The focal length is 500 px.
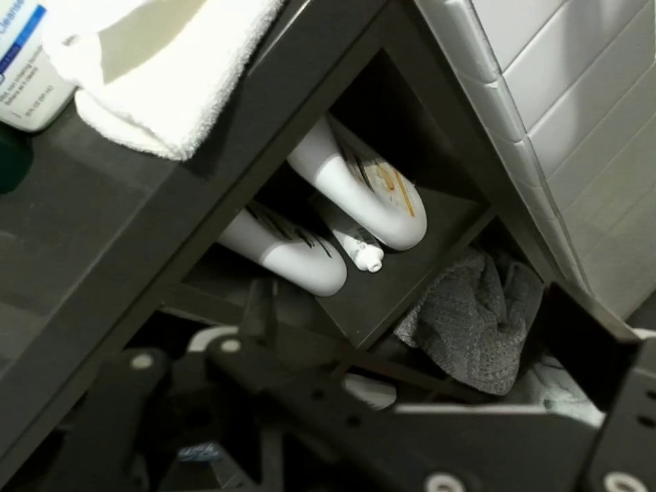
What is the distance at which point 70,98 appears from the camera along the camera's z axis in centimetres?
34.3

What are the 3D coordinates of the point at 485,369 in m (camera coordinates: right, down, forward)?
(0.201, 0.158, 0.643)

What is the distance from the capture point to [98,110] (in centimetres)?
28.4

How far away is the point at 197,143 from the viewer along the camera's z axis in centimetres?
23.9

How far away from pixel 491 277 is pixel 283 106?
18.39 inches

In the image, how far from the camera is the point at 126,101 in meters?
0.252

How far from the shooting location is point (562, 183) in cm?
43.4

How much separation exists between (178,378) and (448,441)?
59 mm

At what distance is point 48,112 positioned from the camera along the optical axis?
34.2 centimetres

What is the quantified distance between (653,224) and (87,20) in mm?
708

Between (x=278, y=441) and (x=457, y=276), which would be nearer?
(x=278, y=441)

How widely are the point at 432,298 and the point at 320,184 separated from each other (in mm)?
325

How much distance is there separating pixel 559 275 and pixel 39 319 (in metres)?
0.624

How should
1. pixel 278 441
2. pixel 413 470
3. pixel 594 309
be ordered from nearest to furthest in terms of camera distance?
pixel 413 470
pixel 278 441
pixel 594 309

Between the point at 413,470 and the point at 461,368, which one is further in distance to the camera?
the point at 461,368

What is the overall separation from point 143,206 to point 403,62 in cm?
17.2

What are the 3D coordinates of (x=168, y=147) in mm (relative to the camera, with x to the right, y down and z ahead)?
(-75, -47, 236)

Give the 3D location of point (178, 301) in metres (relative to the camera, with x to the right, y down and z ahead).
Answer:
(-0.096, 0.036, 0.320)

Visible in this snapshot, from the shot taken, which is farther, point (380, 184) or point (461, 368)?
point (461, 368)

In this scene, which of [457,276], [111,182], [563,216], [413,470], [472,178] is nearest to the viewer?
[413,470]

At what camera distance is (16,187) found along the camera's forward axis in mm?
347

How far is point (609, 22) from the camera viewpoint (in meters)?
0.332

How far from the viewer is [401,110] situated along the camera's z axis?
38.4 cm
